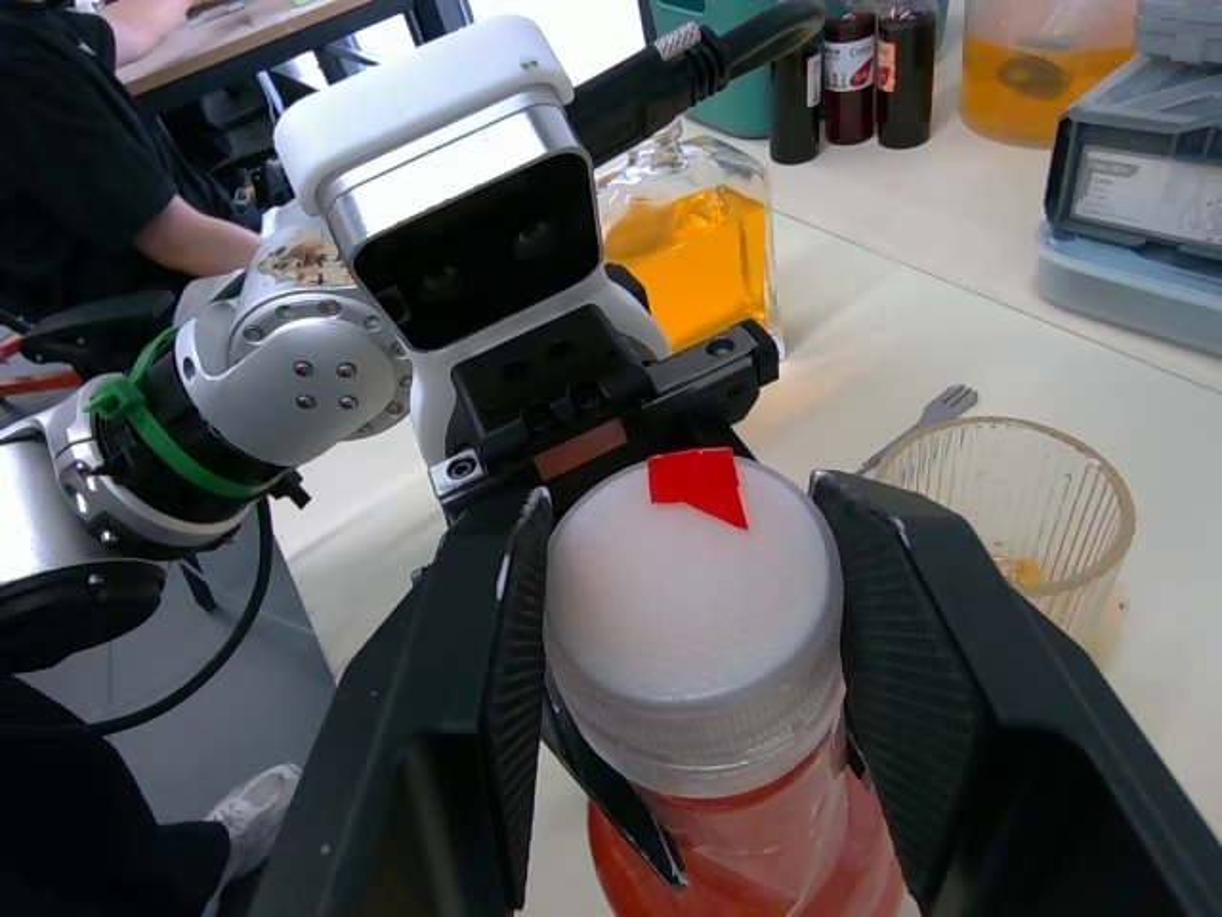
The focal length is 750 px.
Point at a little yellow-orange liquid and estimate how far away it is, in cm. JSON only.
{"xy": [697, 247], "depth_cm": 35.3}
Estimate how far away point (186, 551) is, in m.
0.25
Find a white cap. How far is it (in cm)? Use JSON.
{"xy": [694, 625], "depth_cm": 8.4}
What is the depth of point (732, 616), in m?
0.08
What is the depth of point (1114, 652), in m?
0.27
